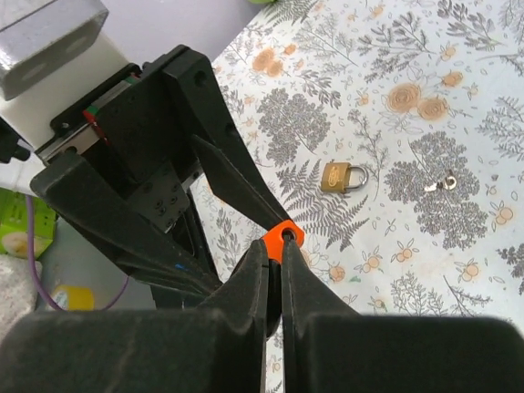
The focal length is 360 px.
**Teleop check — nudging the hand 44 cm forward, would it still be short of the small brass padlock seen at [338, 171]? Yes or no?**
No

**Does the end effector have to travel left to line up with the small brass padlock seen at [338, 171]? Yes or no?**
No

